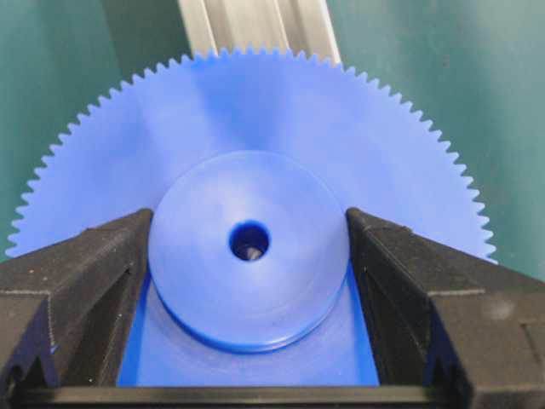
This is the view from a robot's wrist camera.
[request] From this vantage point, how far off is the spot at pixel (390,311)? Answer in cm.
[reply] 13 cm
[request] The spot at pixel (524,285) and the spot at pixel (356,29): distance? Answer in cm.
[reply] 17 cm
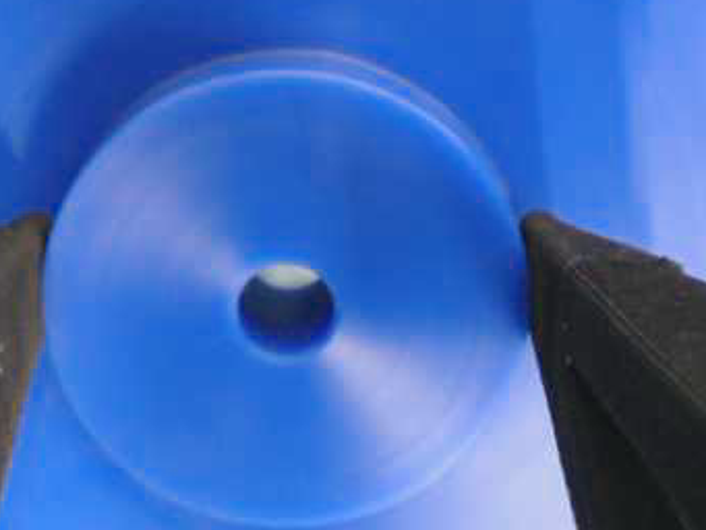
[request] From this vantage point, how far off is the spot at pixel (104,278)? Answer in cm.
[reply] 16 cm
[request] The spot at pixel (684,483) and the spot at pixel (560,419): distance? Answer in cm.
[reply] 4 cm
